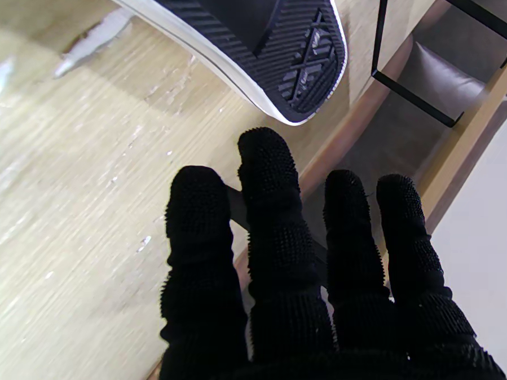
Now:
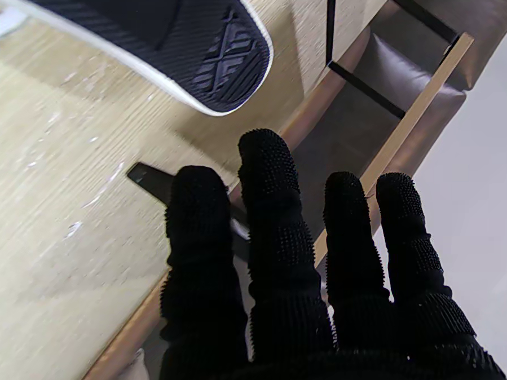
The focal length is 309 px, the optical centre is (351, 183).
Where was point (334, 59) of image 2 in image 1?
[378, 69]
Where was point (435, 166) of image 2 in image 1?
[487, 175]
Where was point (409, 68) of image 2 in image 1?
[454, 75]
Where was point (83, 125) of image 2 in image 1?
[161, 139]
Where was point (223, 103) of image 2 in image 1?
[299, 112]
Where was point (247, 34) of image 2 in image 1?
[328, 39]
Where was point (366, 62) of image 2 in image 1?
[410, 70]
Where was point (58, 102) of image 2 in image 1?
[142, 115]
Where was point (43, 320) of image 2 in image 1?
[109, 335]
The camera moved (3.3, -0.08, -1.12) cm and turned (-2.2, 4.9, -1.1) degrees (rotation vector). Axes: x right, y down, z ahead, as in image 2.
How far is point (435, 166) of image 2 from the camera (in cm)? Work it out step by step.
Match in image 1: (487, 175)
Lens distortion: small
Corrected for the turn = (487, 175) rotated by (2.2, -4.9, 1.1) degrees = (457, 166)
Parallax in x = 457 - 435 = 22 px
Pixels from centre = 457 - 351 = 106 px
Depth = (focal length * move right - pixels from centre * move ahead) / parallax = (309 * 3.3 - 106 * (-1.12)) / 22 = (1019.7 - (-118.72)) / 22 = 1138.42 / 22 = 51.7 cm
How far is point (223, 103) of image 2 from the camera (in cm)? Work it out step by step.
Match in image 1: (299, 112)
Lens distortion: small
Corrected for the turn = (299, 112) rotated by (2.2, -4.9, 1.1) degrees = (272, 97)
Parallax in x = 272 - 223 = 49 px
Pixels from centre = 272 - 351 = -79 px
Depth = (focal length * move right - pixels from centre * move ahead) / parallax = (309 * 3.3 - (-79) * (-1.12)) / 49 = (1019.7 - 88.48) / 49 = 931.22 / 49 = 19.0 cm
